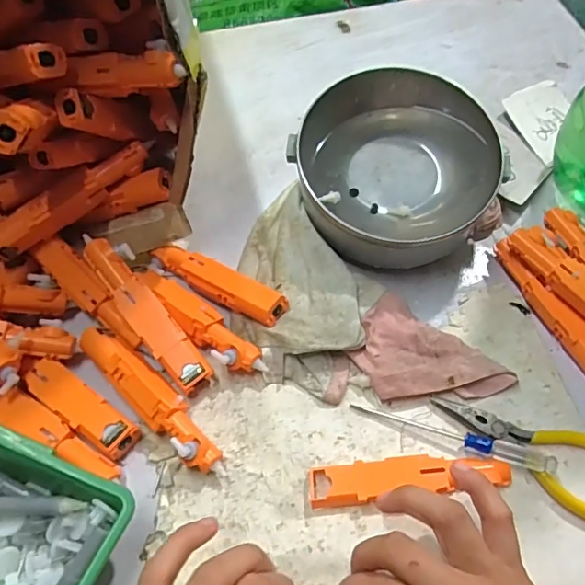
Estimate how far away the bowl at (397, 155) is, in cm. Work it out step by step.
Opposite edges: (285, 159), (506, 159)
Actual span parallel to the image plane ≈ 16.6 cm
Span in the image = 506 − 285 = 221 px
Focal length ≈ 530 px
Distance = focal length × actual span / span in the image = 530 × 16.6 / 221 = 39.8 cm
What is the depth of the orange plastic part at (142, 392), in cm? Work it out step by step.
Opposite edges: (85, 331), (216, 463)
Actual span parallel to the image plane ≈ 11.7 cm
Span in the image = √((216 − 85)² + (463 − 331)²) = 186 px
Distance = focal length × actual span / span in the image = 530 × 11.7 / 186 = 33.3 cm
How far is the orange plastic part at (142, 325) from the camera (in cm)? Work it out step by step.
Opposite edges: (84, 247), (197, 385)
Actual span parallel to the image plane ≈ 11.8 cm
Span in the image = √((197 − 84)² + (385 − 247)²) = 178 px
Distance = focal length × actual span / span in the image = 530 × 11.8 / 178 = 35.1 cm
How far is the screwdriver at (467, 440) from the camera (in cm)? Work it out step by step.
Opposite edges: (350, 406), (556, 467)
Actual span parallel to the image plane ≈ 13.3 cm
Span in the image = √((556 − 350)² + (467 − 406)²) = 215 px
Distance = focal length × actual span / span in the image = 530 × 13.3 / 215 = 32.8 cm
